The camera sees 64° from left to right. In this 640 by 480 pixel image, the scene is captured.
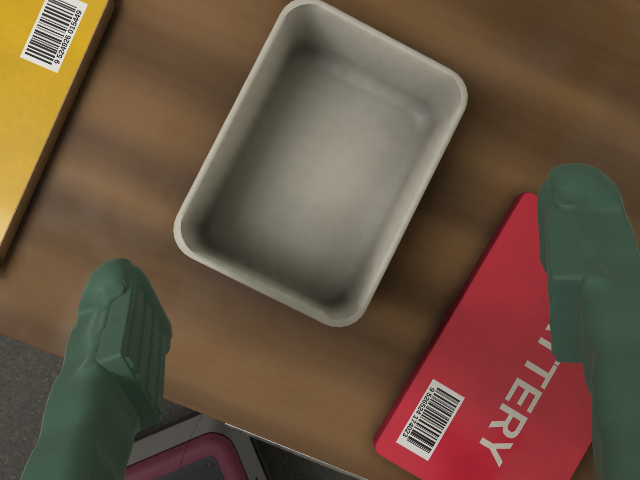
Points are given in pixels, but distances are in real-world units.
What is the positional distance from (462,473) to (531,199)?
13.0cm

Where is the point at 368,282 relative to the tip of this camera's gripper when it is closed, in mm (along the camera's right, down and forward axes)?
(14, 12, 64)

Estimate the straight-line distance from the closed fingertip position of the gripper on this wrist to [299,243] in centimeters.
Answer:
9.9

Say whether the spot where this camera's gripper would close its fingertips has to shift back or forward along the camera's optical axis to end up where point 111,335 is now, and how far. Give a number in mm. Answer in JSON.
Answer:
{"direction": "back", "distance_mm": 24}

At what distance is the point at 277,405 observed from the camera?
236 mm

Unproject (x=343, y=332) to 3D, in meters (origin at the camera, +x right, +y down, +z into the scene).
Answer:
(0.011, 0.043, 0.238)

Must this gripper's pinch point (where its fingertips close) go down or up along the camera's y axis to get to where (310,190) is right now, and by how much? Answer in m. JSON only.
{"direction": "up", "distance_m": 0.028}

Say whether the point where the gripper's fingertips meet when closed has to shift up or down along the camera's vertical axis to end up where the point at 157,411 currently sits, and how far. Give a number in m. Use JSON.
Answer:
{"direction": "down", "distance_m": 0.033}

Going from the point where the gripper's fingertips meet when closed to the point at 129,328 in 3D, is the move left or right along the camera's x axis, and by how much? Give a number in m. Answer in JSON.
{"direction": "left", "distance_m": 0.048}

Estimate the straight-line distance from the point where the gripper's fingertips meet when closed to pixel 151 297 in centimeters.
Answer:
5.1

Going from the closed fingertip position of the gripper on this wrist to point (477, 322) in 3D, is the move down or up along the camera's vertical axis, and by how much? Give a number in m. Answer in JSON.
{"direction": "down", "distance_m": 0.033}

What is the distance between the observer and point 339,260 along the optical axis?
235 mm

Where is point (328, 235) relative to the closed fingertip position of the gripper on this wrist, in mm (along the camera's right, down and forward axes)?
(-1, -7, 99)

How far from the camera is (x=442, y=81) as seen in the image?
203 millimetres

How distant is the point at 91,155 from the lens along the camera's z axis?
0.231m

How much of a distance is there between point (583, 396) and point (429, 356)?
7.6 centimetres

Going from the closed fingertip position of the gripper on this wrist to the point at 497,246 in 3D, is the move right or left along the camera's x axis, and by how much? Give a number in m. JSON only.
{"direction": "right", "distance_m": 0.077}

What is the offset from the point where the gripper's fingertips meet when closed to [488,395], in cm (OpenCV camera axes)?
(7.3, 6.7, 9.8)

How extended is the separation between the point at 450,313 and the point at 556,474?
0.294ft

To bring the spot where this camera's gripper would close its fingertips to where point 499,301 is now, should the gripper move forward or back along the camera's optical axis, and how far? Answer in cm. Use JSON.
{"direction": "forward", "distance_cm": 9.9}
